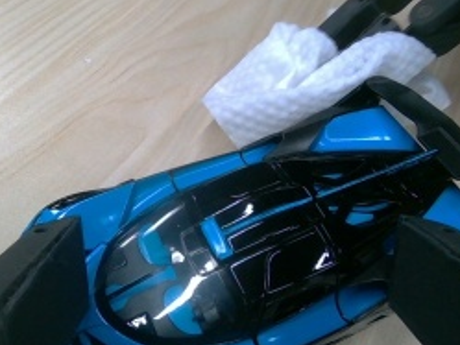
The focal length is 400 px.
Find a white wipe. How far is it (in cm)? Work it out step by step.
Pixel: (292, 76)
Endpoints: (206, 95), (429, 51)
Size in pixels = √((429 − 206)² + (95 − 51)²) = 227 px
Real size ≈ 7.5 cm
Distance from the camera = focal length × real size ÷ size in pixels = 400 × 7.5 ÷ 227 = 13.2 cm
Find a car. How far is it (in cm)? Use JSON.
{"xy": [239, 246], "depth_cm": 9.9}
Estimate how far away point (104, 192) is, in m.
0.114
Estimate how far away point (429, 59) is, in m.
0.135
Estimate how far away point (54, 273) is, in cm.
7.2
